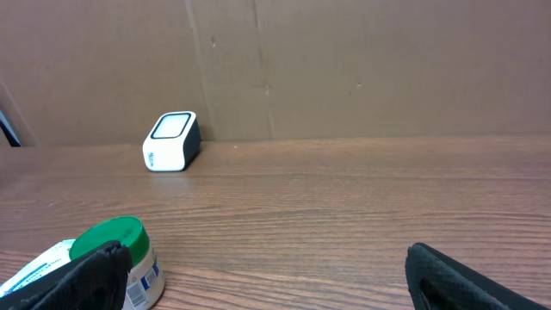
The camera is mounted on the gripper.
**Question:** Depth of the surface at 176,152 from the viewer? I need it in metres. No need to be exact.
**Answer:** 0.55

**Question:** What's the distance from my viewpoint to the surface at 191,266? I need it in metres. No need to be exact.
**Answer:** 0.33

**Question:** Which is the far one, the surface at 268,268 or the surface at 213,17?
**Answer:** surface at 213,17

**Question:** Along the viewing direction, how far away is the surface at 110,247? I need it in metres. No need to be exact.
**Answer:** 0.09

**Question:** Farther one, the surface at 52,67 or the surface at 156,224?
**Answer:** surface at 52,67

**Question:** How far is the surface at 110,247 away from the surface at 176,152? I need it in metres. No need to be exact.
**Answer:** 0.48

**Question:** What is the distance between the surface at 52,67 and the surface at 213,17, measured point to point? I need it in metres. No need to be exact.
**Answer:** 0.47

